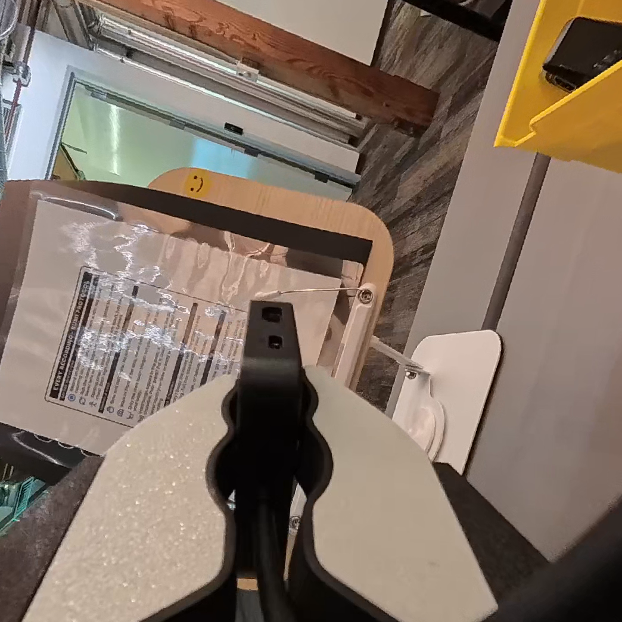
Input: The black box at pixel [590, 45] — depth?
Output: Roughly 352 millimetres.
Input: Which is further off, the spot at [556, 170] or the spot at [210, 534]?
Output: The farther one is the spot at [556, 170].
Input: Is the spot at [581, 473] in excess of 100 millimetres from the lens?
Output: Yes.
